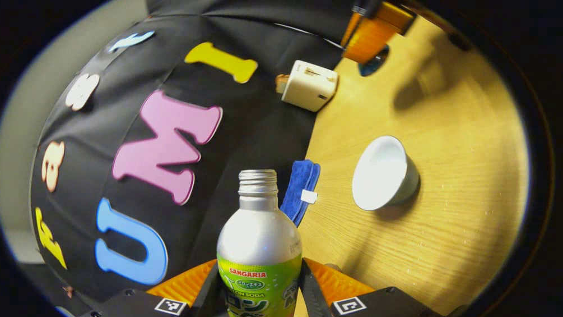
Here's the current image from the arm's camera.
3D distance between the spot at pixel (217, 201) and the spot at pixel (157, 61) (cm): 72.4
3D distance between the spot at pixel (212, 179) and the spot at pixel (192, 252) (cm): 28.4
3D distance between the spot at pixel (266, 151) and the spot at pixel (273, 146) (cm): 3.2
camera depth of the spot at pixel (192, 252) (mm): 451
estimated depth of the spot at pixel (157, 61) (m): 0.527
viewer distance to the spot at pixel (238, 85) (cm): 63.5
